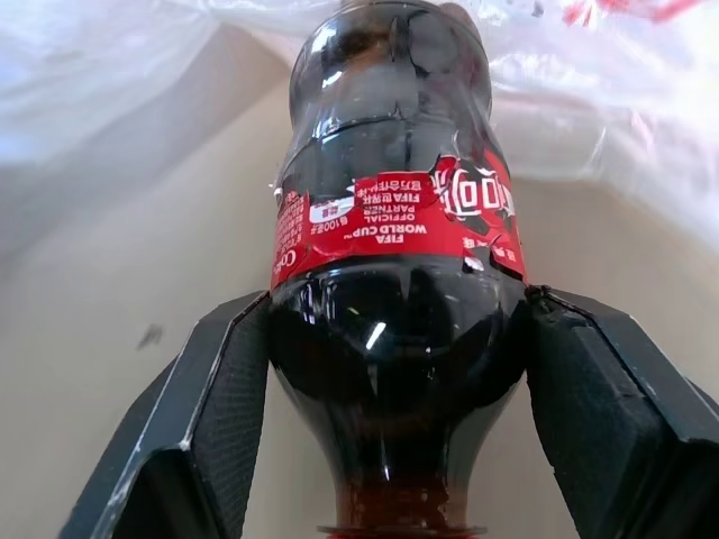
Which of these is closer to the viewer: the surface at [465, 53] or the surface at [409, 467]?
The surface at [409, 467].

Which is more close to camera, the surface at [411, 506] or the surface at [507, 188]?
The surface at [411, 506].

Camera distance of the dark cola bottle at [394, 225], in centimeters?
8.3 cm.

